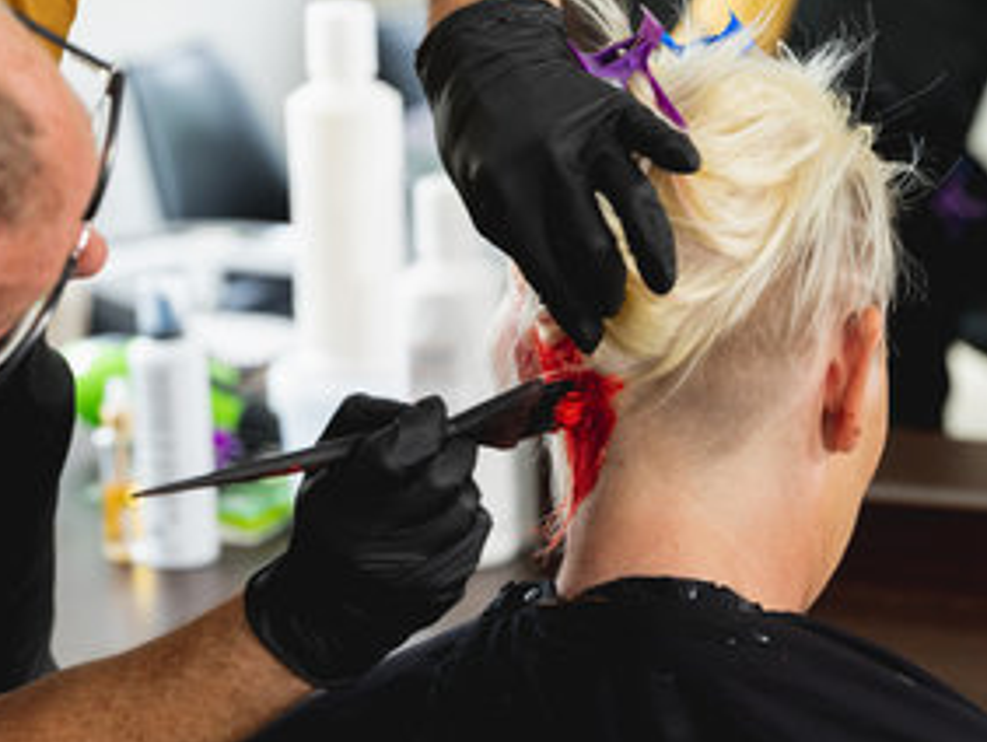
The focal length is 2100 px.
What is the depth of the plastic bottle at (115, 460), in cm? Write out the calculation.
Edge pixels: (114, 376), (113, 564)
Real size ≈ 20.3 cm
Size in the image = √((114 - 113)² + (564 - 376)²) = 188 px
Distance from the camera = focal length · real size / size in the image = 2100 · 20.3 / 188 = 226.8 cm
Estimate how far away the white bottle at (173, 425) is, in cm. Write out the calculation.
Edge pixels: (169, 279), (173, 570)
Real size ≈ 30.1 cm
Size in the image = √((173 - 169)² + (570 - 279)²) = 291 px
Distance from the camera = focal length · real size / size in the image = 2100 · 30.1 / 291 = 217.2 cm
